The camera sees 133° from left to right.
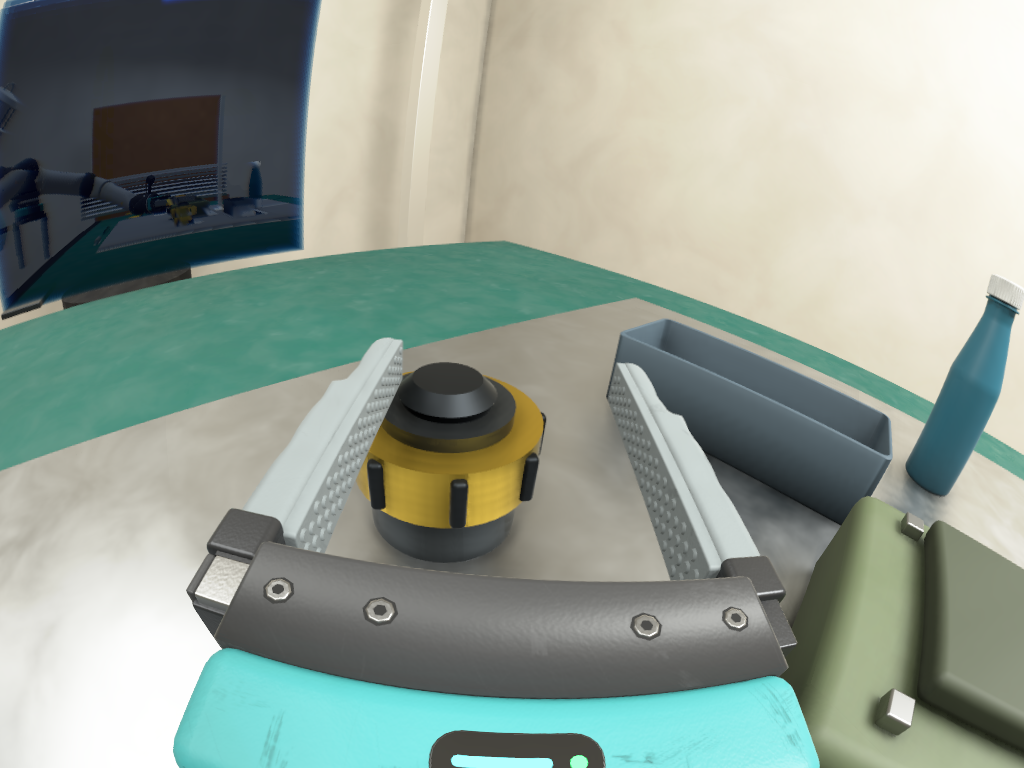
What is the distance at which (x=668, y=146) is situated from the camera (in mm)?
1320

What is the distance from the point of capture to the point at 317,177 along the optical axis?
4.971 feet

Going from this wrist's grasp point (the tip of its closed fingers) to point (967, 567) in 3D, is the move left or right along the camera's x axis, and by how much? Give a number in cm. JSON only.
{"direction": "right", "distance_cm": 16.7}

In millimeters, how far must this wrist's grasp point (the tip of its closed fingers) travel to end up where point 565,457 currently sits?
102

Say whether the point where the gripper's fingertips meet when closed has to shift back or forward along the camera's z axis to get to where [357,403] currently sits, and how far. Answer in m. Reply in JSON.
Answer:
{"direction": "back", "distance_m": 0.050}

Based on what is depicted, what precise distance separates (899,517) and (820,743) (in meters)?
0.123

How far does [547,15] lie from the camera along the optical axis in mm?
1445

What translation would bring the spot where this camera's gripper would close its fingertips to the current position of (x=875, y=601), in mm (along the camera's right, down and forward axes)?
(120, 76, -71)

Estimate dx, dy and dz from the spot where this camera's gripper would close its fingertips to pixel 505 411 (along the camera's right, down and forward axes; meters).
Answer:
(-0.001, 0.016, 0.005)

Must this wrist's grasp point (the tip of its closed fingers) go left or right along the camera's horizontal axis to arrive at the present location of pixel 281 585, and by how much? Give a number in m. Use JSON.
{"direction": "left", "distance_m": 0.031}

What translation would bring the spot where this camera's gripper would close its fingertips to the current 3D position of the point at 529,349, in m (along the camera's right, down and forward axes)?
(0.017, -0.025, 0.222)

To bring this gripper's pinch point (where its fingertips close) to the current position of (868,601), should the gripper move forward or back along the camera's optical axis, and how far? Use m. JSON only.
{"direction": "back", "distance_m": 0.071}

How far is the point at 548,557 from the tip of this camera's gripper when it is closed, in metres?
0.084

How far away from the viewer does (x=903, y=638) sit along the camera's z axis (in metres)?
0.082

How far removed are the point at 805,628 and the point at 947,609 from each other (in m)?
0.055

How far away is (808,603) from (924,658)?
6.9 centimetres

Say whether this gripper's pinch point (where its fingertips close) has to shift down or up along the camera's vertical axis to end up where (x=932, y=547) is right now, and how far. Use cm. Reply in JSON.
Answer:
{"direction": "down", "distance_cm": 6.8}

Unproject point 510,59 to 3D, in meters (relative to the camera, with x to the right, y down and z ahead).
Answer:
(-0.007, -1.494, 1.655)

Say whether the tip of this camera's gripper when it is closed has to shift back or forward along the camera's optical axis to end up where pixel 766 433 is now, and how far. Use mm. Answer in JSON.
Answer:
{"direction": "forward", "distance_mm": 67}

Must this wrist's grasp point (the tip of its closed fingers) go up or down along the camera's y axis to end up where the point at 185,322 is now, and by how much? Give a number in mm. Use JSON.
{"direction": "up", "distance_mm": 63}
